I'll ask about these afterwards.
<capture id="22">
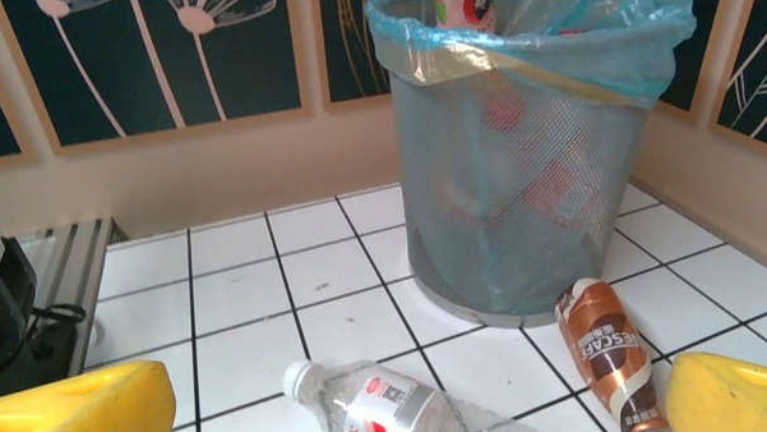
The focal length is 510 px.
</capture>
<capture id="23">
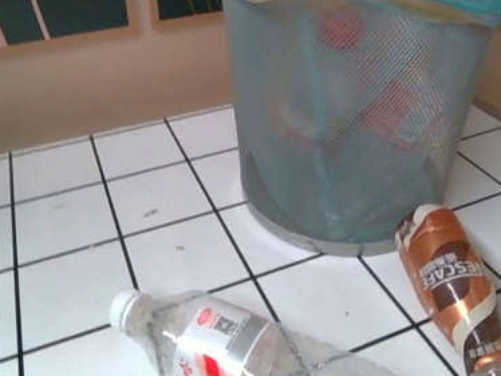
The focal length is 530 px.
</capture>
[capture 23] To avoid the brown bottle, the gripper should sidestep left.
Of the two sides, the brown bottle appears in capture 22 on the right.
